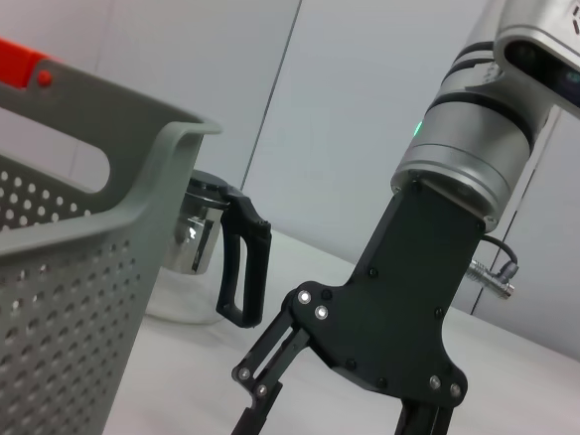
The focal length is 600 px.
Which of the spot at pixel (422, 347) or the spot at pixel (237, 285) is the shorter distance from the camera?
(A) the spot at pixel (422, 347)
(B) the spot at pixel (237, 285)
(A)
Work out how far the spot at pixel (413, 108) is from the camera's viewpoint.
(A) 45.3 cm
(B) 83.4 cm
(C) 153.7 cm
(B)
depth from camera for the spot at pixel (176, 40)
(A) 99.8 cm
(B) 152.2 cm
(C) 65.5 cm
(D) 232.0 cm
(C)
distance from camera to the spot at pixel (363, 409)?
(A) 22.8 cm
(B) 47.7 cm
(B)
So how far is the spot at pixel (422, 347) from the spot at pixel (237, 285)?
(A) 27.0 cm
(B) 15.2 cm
(A)
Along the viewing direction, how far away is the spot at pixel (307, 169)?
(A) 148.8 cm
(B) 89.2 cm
(B)
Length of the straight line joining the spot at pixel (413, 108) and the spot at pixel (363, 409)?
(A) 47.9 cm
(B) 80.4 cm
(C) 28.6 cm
(A)
